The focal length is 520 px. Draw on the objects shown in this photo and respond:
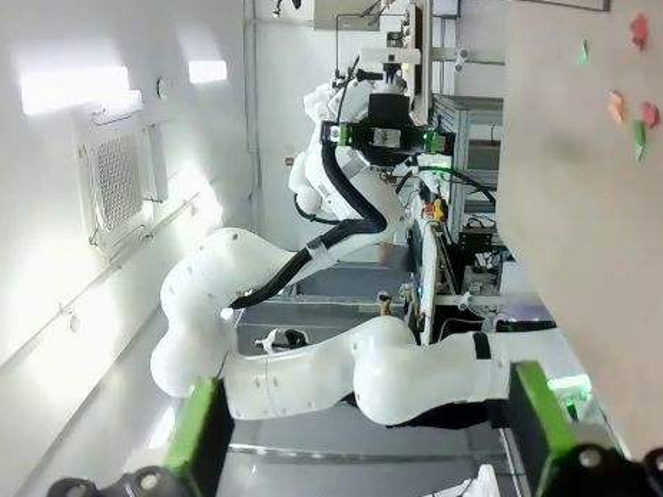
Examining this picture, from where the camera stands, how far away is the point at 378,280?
603.2 cm

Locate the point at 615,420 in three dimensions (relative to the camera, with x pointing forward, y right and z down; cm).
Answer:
(42.5, 27.3, 16.8)

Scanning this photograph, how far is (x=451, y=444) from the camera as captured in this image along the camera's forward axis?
3.80 metres

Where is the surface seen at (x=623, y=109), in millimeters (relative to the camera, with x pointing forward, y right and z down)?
(418, 275, -130)

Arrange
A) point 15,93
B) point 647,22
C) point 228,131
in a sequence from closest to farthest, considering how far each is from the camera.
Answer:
point 647,22, point 15,93, point 228,131

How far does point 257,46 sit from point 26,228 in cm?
430.9

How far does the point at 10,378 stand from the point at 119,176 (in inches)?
56.70

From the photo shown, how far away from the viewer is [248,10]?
554.4cm

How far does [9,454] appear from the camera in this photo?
6.062 ft

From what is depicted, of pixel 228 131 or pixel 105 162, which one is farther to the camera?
pixel 228 131

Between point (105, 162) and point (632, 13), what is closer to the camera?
point (632, 13)

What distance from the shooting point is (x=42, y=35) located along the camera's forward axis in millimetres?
2076

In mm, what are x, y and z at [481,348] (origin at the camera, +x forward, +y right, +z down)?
(773, 236, 158)

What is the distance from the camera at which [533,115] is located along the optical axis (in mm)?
702

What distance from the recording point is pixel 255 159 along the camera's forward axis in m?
6.13

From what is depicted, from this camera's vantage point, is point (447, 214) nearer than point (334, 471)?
Yes

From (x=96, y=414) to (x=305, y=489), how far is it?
1.54m

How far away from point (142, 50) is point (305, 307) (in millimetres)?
3290

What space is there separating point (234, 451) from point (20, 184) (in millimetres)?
2511

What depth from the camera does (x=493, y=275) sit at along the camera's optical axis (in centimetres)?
238.9

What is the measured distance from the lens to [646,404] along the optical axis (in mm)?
367

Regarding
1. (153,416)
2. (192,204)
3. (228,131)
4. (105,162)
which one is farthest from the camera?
(228,131)

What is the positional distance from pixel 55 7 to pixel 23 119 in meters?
0.63
